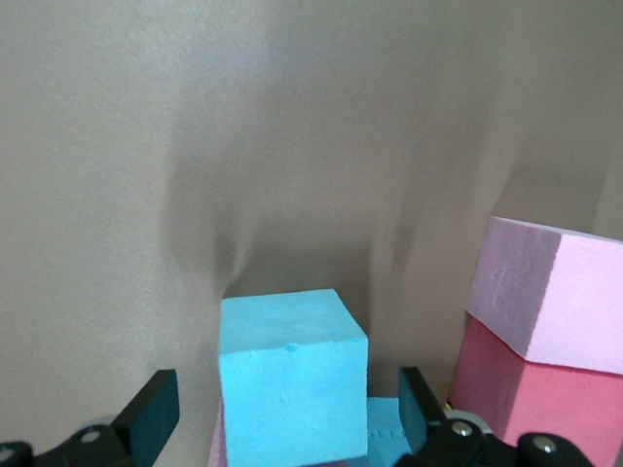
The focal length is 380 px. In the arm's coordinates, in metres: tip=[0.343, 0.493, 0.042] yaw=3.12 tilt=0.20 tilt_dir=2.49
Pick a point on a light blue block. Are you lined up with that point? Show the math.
Light blue block: pixel (293, 376)
Spot straight below the gripper: (289, 372)
Gap right in the picture ≈ 0.001 m
Gap up in the picture ≈ 0.008 m
Picture right, in the arm's axes = (cos(yaw), sin(yaw)) = (cos(3.12), sin(3.12)) = (-1.000, 0.022)
Picture up, in the arm's axes = (-sin(yaw), cos(yaw)) = (-0.022, -1.000)
Move = gap right · picture right + gap up · picture up = 0.001 · (-1.000, 0.022) + 0.008 · (-0.022, -1.000) = (-0.001, -0.008) m
Goal = tip + move = (0.343, 0.493) + (-0.001, -0.008) = (0.342, 0.485) m
Distance to move = √((-0.001)² + (-0.008)²) = 0.008 m
Lined up (within 0.02 m)? 0.008 < 0.02, so yes
